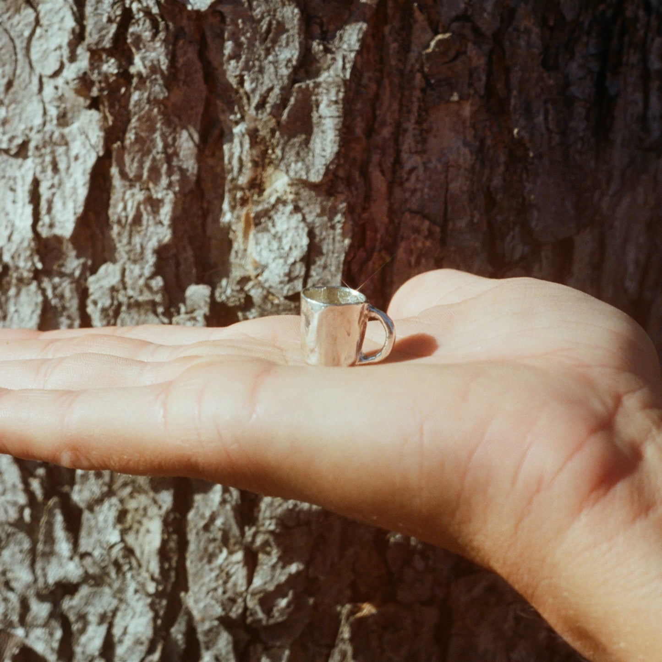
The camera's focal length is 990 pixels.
between the surface at (240, 386) and the mug handle which is further from camera mug handle
Estimate the distance between the camera and the silver mug pendant. Give it in centimetres. Round it. 24
Pick the nearer of the surface at (280, 385) and the mug rim. surface at (280, 385)
Is the gap between the camera and the surface at (272, 26) smaller than 20 cm? no
